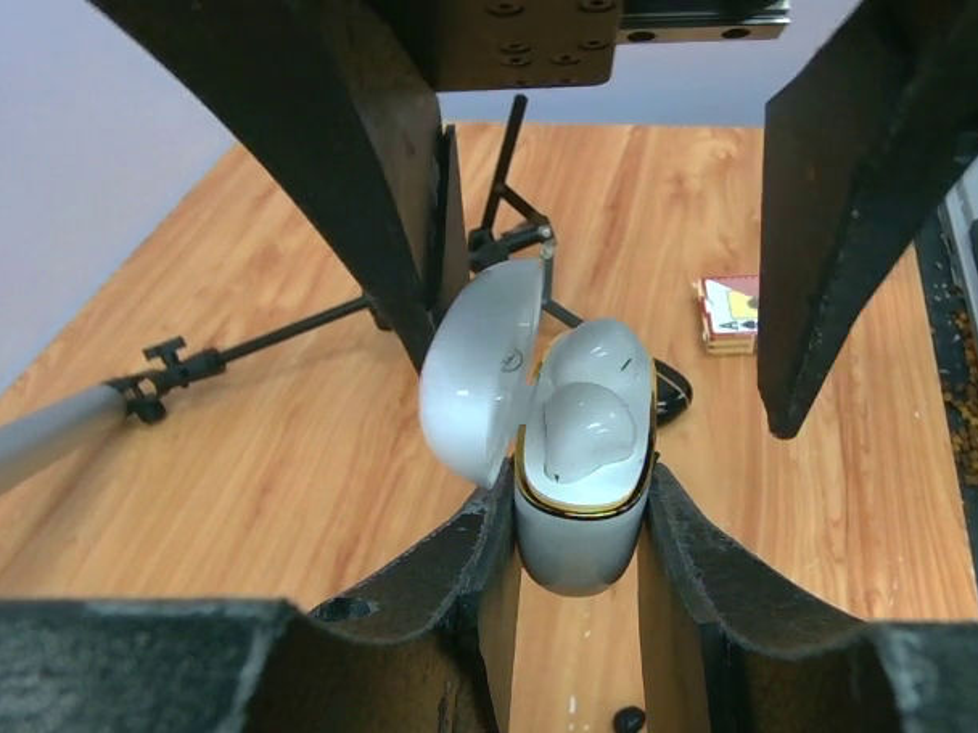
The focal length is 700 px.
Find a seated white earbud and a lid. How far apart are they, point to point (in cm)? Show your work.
Seated white earbud: pixel (589, 421), depth ≈ 11.2 cm
Lid: pixel (475, 389), depth ≈ 10.5 cm
Gap across the image ≈ 1.8 cm
Depth gap = 11.2 - 10.5 = 0.7 cm
Total distance = sqrt(gap across the image^2 + depth gap^2) = sqrt(1.8^2 + 0.7^2) = 1.9 cm
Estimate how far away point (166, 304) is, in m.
0.601
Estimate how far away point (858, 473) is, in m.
0.438
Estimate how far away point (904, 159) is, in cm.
10.1
